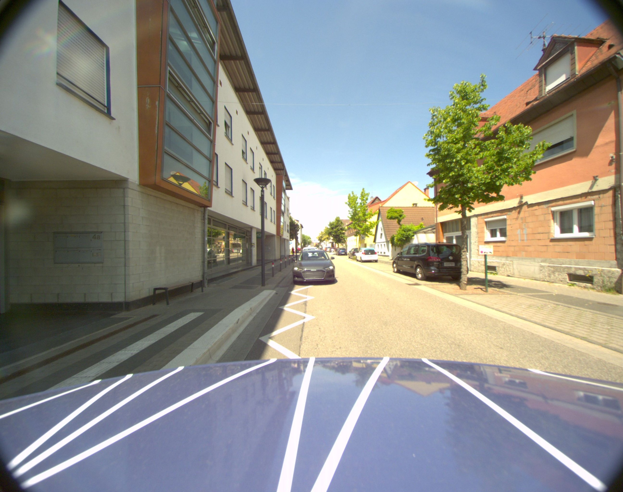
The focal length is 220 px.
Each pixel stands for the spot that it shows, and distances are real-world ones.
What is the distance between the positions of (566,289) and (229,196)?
14.2 meters

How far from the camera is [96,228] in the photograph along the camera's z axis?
4908mm

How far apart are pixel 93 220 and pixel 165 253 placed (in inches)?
67.4

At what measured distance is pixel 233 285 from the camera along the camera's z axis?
9.38m

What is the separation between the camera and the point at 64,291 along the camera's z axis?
16.2 ft

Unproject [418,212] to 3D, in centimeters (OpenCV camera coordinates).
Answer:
(1377, -464, 2849)

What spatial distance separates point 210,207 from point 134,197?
3.82 m

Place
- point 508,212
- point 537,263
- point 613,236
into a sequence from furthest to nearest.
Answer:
1. point 508,212
2. point 537,263
3. point 613,236

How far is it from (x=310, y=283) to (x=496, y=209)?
994 centimetres

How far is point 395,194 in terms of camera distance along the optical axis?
35812 mm

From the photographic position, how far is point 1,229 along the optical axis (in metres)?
4.88

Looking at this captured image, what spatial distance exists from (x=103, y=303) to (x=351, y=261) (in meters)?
21.1

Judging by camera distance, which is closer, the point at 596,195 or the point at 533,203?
the point at 596,195

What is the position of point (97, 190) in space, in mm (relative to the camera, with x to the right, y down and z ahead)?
(-4824, -1292, 4905)

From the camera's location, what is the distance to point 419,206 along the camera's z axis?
29122 millimetres

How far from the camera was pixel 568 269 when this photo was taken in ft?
26.0

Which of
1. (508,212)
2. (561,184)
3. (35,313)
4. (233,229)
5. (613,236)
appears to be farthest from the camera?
(233,229)

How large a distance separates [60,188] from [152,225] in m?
1.83

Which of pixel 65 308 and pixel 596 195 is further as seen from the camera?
pixel 596 195

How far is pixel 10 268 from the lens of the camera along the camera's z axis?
4.94m

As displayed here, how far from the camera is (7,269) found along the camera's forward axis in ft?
16.2

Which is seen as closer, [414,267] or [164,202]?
[164,202]

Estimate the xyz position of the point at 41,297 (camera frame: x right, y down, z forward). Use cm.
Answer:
(-611, 111, 493)
